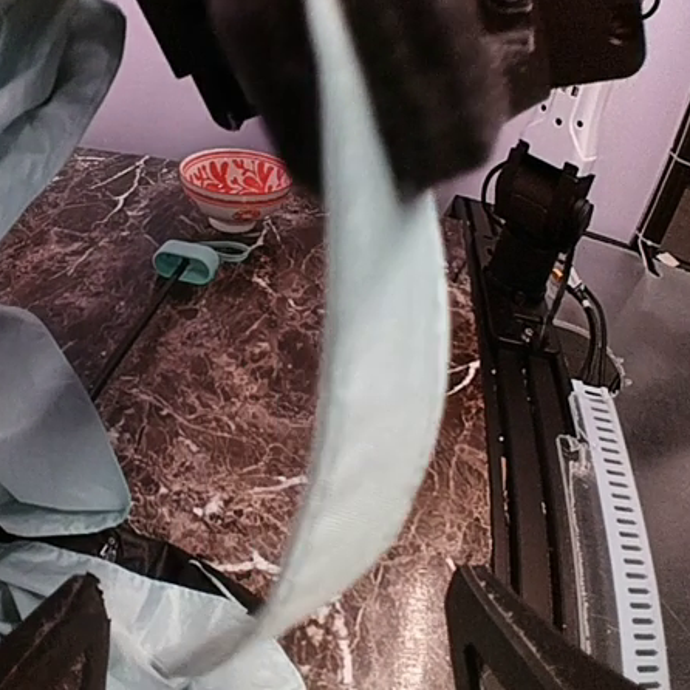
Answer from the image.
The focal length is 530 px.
Which of the gripper's sides, right or left, faces away from the thin shaft at [129, 342] from the wrist camera's view? Right.
Which way should the thin shaft at [129, 342] be pushed to move it toward the middle of the photo, left or right? Right.
Which image direction, right or left, takes a centred tool toward the mint handle at [192, 260]? Left.
